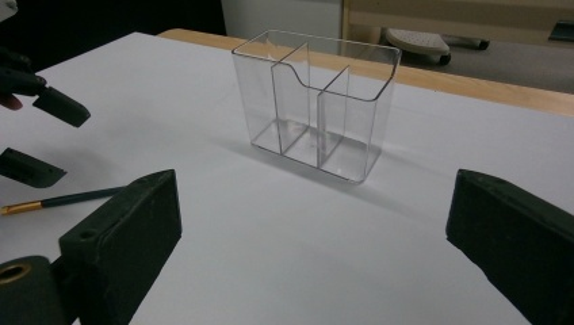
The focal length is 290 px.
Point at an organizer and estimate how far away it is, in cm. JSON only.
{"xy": [316, 102], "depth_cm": 22.7}
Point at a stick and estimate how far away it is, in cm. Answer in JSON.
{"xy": [61, 199], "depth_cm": 26.8}
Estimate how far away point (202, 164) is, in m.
0.29
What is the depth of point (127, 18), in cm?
118.2
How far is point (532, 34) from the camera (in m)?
1.04
